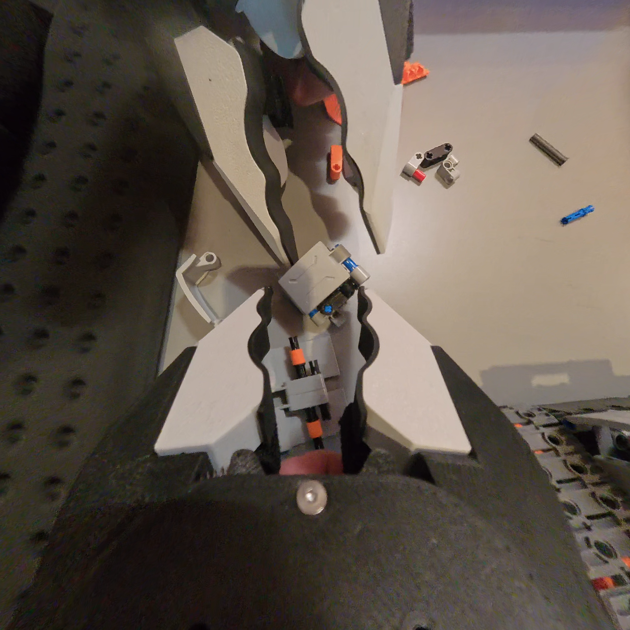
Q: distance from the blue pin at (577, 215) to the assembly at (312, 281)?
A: Straight line: 0.204 m.
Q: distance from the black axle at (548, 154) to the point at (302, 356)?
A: Straight line: 0.242 m.
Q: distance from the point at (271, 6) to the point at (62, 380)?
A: Straight line: 0.188 m.
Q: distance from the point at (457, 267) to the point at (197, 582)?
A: Straight line: 0.195 m.
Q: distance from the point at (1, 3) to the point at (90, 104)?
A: Straight line: 0.062 m.
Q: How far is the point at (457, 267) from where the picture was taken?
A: Its depth is about 0.180 m.
